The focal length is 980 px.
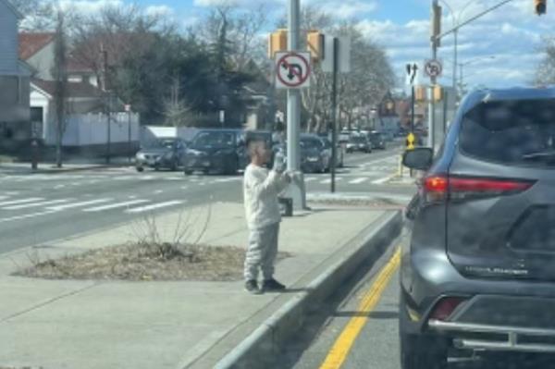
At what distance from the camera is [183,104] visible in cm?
7150

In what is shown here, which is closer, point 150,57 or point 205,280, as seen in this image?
point 205,280

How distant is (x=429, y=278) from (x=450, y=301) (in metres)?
0.17

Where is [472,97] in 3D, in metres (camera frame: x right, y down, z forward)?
(1.22, -0.54, 6.11)

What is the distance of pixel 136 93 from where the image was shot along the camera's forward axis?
67.6 m

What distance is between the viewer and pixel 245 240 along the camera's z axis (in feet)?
45.9

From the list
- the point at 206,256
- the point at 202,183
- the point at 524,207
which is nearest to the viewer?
the point at 524,207

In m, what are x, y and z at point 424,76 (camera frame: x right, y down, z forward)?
(4.78, -3.53, 31.89)

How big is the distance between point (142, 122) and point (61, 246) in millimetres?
57894

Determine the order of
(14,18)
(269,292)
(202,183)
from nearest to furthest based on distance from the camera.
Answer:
(269,292) < (202,183) < (14,18)

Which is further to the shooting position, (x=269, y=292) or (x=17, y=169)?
(x=17, y=169)

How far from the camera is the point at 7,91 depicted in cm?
5034

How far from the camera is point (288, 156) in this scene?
19.3 meters

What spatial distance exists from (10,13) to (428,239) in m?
47.4

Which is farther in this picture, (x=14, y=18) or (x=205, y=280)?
(x=14, y=18)

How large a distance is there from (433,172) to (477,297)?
2.51 feet

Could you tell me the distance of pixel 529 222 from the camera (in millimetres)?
5359

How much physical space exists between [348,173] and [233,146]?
5548 millimetres

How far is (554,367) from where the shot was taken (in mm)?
6617

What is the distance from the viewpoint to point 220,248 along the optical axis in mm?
12547

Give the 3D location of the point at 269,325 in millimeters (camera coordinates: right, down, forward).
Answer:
(-61, 1084, 7543)

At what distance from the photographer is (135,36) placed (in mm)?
70938

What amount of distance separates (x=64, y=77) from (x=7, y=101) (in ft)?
24.7
